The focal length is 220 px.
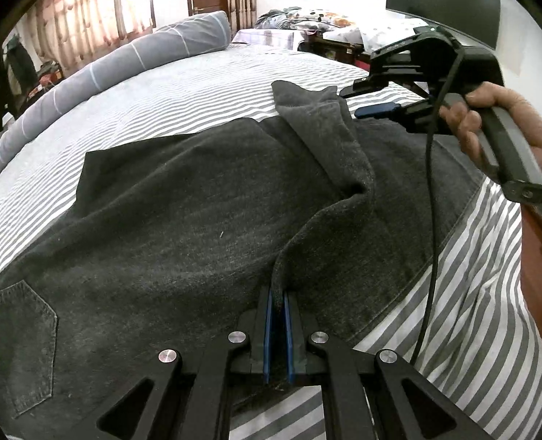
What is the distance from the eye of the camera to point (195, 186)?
163mm

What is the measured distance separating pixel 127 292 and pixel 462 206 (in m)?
0.285

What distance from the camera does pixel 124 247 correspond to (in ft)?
0.445

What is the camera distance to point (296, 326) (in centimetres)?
7.7

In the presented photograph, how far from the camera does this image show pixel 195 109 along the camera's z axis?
27.9cm

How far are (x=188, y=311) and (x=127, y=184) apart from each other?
129 mm

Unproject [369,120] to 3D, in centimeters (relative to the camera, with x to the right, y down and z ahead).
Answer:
(12.0, -12.5, 23.9)

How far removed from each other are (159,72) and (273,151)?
66.2cm

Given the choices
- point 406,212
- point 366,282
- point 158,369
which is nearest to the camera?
point 158,369

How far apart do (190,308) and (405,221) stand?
0.504 feet

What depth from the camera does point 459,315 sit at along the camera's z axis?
4.20 inches

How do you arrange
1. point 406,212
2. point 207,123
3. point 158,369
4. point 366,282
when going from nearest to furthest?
point 158,369
point 366,282
point 406,212
point 207,123

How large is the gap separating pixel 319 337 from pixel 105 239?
0.527ft

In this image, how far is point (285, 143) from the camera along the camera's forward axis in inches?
7.67

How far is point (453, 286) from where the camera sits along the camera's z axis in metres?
0.120

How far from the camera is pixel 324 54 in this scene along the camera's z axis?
1429mm

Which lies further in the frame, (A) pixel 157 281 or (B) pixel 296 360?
(A) pixel 157 281

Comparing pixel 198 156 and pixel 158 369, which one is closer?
pixel 158 369

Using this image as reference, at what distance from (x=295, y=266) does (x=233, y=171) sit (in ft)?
0.309

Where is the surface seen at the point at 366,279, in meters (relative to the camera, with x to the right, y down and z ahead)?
(0.056, 0.034, 0.119)

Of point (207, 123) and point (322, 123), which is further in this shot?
point (207, 123)

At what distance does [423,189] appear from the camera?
0.165 meters

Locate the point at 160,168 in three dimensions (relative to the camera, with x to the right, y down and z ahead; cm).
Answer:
(-9.3, -4.4, 17.0)
